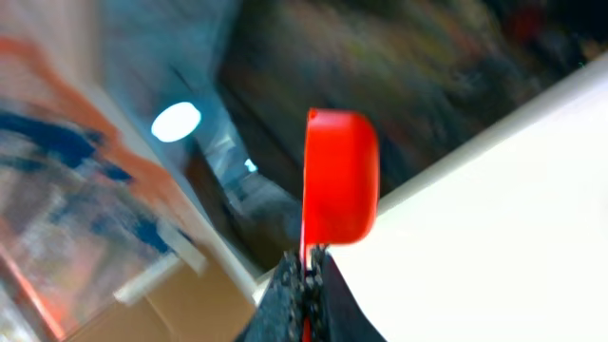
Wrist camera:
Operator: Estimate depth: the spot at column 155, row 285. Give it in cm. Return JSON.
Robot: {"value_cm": 86.4}
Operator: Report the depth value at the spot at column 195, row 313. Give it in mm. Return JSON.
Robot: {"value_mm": 878}
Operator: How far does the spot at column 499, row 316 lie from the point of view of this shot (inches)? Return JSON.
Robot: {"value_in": 17.0}
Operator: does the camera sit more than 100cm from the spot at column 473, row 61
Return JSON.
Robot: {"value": false}
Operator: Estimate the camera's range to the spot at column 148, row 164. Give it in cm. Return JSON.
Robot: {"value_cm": 100.2}
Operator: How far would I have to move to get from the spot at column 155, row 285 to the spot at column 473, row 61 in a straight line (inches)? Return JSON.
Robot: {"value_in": 39.9}
